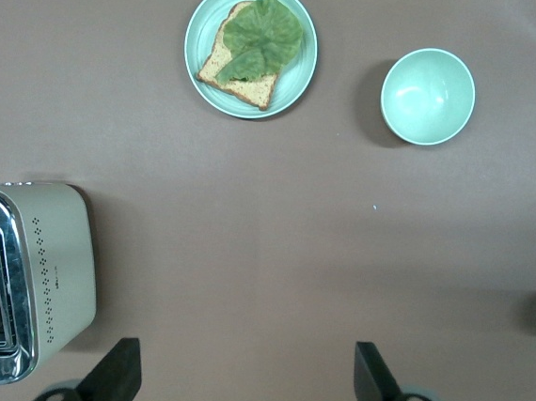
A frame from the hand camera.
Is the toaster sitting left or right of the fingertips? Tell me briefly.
To grasp the toaster, the jaws have to slide left.

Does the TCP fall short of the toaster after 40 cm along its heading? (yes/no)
No

